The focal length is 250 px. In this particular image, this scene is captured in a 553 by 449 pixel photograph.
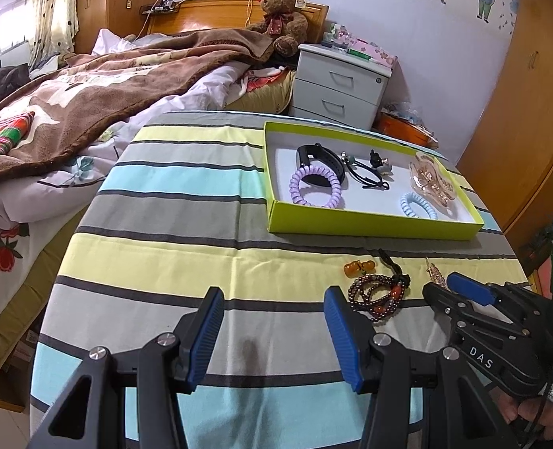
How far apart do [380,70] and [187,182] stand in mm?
954

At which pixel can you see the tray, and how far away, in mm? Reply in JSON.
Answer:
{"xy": [372, 227], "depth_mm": 210}

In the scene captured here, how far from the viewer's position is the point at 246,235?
7.87 inches

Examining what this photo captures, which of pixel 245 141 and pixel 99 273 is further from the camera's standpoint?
pixel 245 141

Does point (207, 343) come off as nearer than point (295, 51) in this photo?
Yes

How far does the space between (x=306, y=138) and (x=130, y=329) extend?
11.08 inches

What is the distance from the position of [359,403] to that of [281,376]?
57mm

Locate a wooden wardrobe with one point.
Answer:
(534, 114)

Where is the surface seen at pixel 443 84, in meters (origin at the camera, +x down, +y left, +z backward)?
(-0.806, -0.956, -0.987)

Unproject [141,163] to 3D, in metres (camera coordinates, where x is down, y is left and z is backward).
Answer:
(-0.070, 0.154, -0.244)

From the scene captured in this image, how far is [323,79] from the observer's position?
90.2 cm

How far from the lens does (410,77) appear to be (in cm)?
105.8

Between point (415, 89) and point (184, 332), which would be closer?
point (184, 332)

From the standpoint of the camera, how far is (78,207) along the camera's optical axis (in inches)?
13.48

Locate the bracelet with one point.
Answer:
[379, 297]

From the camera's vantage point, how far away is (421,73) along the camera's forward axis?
1013 millimetres

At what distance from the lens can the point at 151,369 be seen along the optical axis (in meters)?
0.059

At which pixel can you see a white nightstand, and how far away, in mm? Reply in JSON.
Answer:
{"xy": [340, 82], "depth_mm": 885}

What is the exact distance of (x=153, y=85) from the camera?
604 mm

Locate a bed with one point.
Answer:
[78,94]

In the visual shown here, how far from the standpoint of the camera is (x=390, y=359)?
0.063 meters

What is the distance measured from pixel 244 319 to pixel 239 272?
3.7 centimetres
